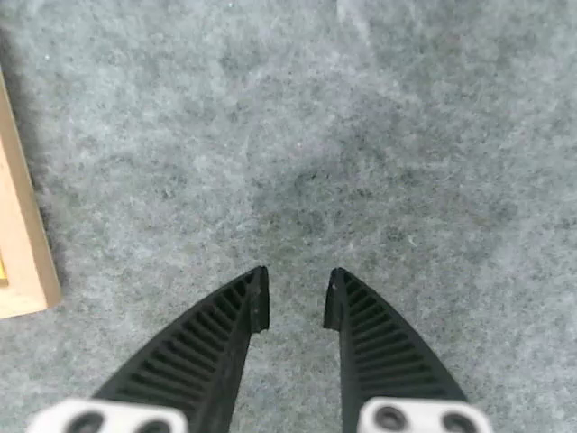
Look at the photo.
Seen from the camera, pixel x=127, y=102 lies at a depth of 12.9 cm.
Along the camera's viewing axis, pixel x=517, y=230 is 14.0 cm out.
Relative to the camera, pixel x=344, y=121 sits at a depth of 13.2 cm.
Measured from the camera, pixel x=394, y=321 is 10.2 cm away.
